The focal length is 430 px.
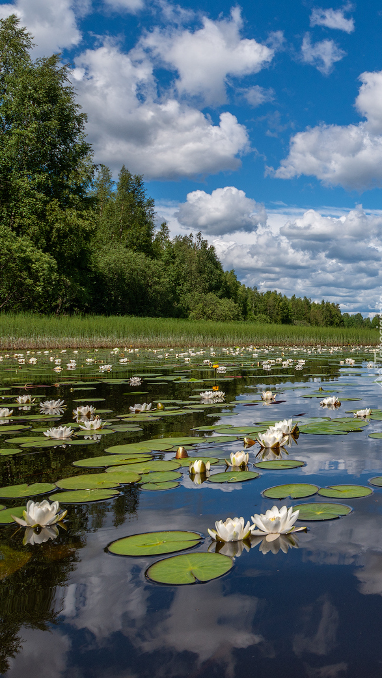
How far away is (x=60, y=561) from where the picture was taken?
1.42m

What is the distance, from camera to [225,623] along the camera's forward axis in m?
1.08

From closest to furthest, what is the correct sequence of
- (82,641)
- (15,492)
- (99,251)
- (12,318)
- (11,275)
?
(82,641) → (15,492) → (12,318) → (11,275) → (99,251)

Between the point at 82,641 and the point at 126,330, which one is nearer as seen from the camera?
the point at 82,641

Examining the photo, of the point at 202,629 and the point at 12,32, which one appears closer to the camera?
the point at 202,629

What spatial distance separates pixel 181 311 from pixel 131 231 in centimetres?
962

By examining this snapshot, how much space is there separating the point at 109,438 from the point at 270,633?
2378mm

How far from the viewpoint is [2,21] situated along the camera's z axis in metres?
24.0

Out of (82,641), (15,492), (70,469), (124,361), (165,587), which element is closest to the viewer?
(82,641)

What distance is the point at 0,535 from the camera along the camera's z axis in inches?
63.6

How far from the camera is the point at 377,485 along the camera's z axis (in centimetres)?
207

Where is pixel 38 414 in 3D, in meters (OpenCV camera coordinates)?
(-1.49, 0.74, 4.24)

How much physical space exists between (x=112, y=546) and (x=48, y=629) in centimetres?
42

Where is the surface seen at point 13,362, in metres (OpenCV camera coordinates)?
(-4.27, 0.56, 10.44)

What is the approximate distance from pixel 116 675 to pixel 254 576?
0.50m

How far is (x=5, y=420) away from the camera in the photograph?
3849 millimetres

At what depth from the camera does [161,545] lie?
1.48 metres

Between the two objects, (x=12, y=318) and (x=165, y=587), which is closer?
(x=165, y=587)

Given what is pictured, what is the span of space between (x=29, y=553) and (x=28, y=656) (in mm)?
512

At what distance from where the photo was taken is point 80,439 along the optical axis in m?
3.20

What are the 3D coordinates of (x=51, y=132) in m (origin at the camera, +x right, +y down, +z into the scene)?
(-7.89, -11.73, 24.60)

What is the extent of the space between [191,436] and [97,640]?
2216mm

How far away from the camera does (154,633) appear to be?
1.06 meters
